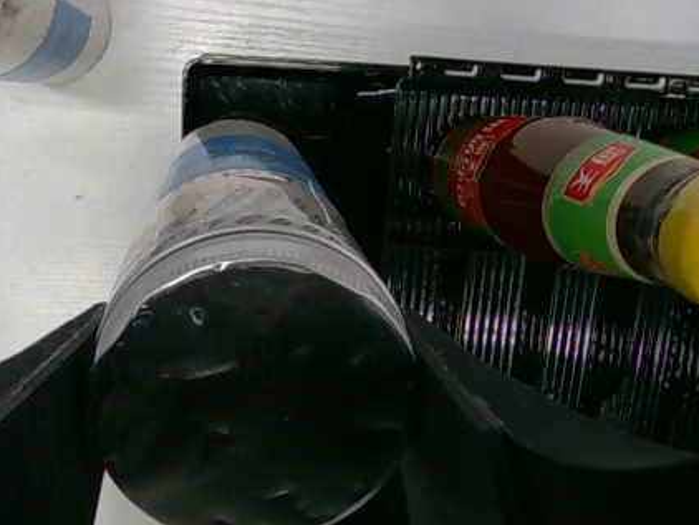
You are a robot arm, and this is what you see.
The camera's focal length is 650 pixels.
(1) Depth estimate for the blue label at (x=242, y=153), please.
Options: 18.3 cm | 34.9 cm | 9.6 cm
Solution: 18.3 cm
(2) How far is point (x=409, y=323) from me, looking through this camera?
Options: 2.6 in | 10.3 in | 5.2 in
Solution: 5.2 in
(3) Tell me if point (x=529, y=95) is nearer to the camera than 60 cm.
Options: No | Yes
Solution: Yes
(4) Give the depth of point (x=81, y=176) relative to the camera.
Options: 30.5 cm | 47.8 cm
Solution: 30.5 cm
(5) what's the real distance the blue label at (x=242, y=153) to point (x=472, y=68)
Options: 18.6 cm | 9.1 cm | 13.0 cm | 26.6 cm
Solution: 13.0 cm
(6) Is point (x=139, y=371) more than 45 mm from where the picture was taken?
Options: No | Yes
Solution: Yes
